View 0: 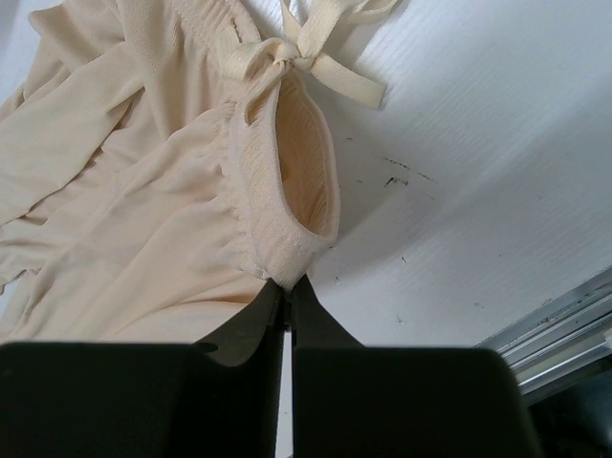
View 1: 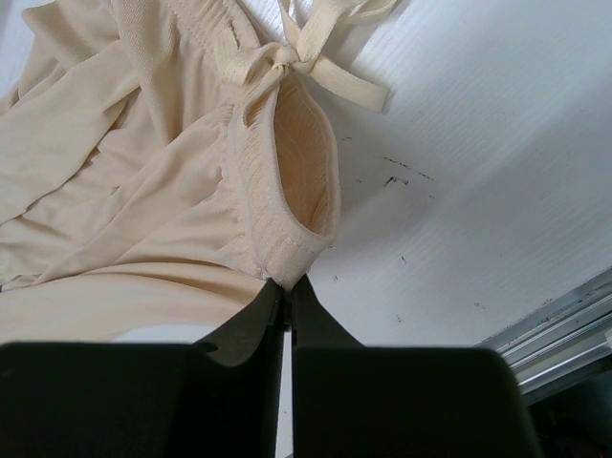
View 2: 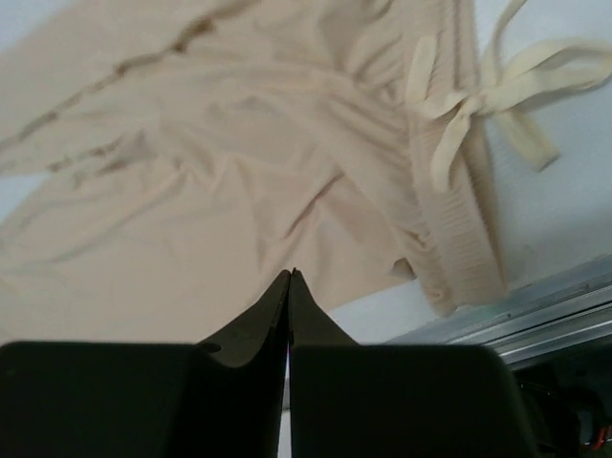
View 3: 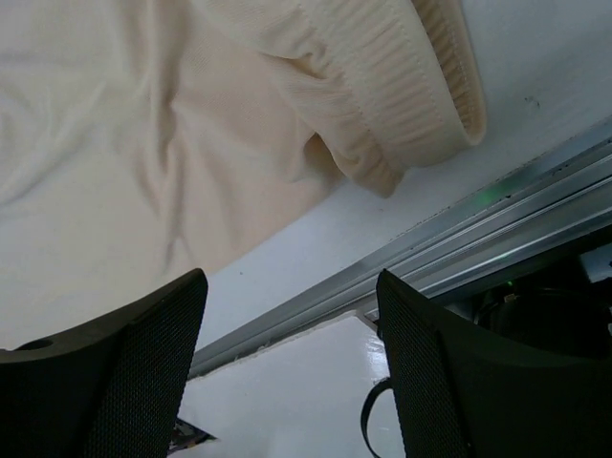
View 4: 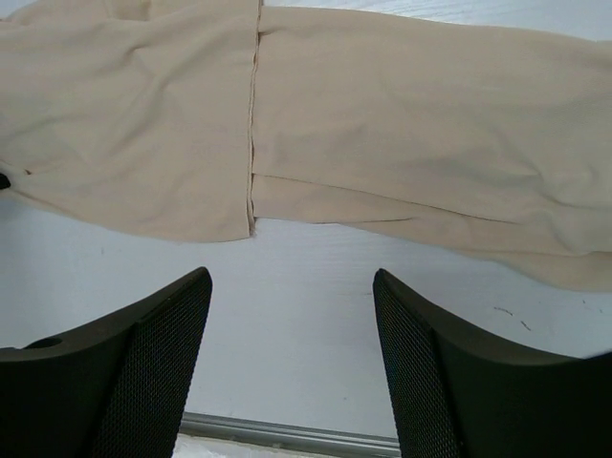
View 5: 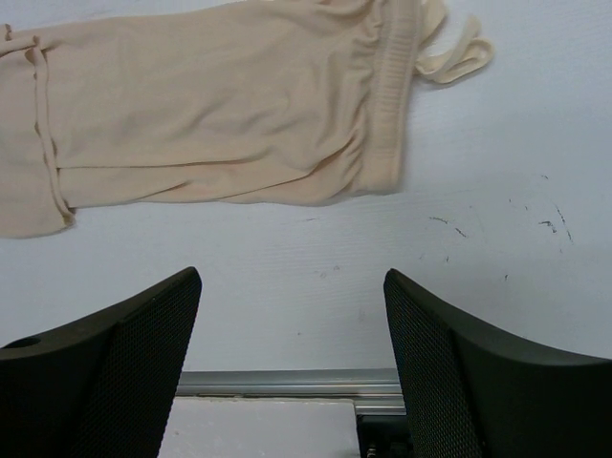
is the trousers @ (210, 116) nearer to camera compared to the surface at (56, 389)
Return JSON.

{"answer": false}

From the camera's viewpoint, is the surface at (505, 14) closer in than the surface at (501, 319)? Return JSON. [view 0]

{"answer": true}

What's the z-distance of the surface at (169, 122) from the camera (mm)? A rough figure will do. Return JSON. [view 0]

{"answer_mm": 252}

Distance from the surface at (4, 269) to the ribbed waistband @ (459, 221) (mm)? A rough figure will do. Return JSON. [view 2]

{"answer_mm": 588}

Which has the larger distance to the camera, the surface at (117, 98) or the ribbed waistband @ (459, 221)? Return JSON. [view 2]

{"answer": "surface at (117, 98)"}

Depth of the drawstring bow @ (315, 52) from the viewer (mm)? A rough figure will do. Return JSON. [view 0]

{"answer_mm": 209}

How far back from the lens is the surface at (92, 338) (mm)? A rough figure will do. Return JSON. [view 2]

{"answer_mm": 487}

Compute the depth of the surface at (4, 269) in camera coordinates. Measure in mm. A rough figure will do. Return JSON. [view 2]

{"answer_mm": 513}

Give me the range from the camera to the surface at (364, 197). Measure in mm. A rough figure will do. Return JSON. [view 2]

{"answer_mm": 288}

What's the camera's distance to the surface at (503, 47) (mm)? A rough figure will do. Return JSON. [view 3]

{"answer_mm": 140}

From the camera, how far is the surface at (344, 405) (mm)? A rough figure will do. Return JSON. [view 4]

{"answer_mm": 383}

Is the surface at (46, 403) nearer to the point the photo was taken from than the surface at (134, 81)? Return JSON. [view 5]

{"answer": true}

